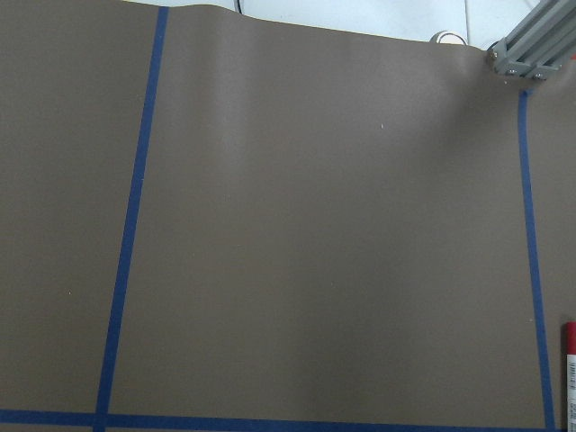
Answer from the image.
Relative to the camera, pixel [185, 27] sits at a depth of 43cm.
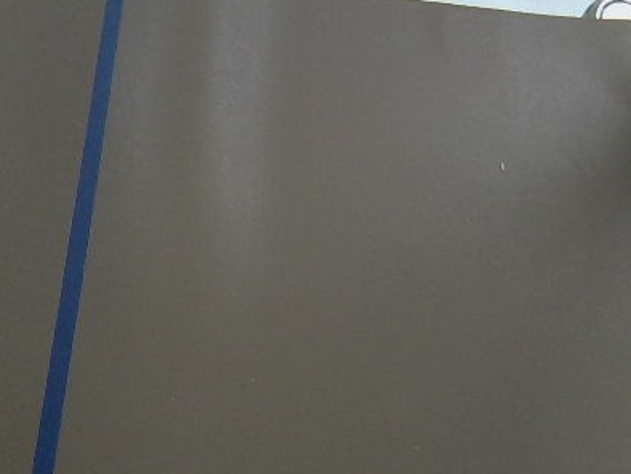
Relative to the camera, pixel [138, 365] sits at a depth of 39cm.
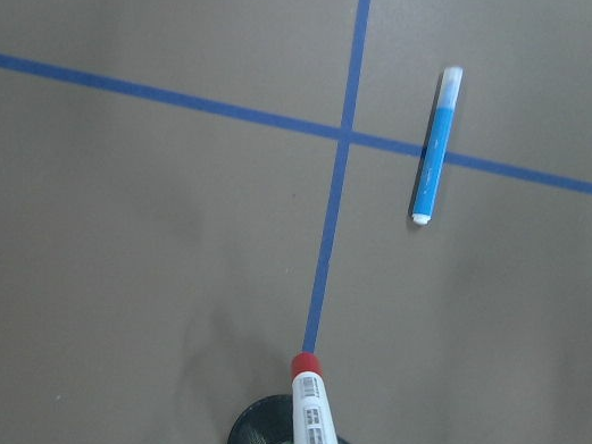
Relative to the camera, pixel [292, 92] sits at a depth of 43cm.
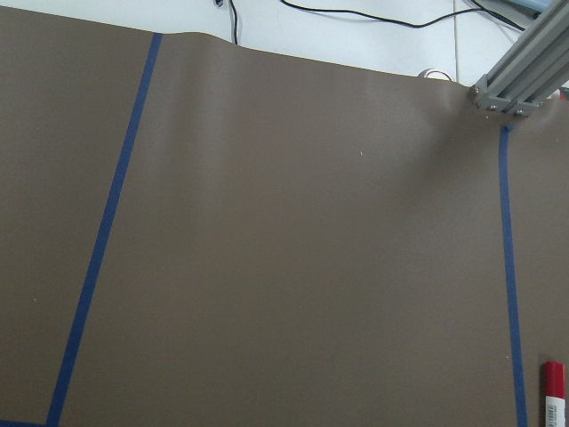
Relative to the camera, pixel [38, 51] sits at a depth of 43cm.
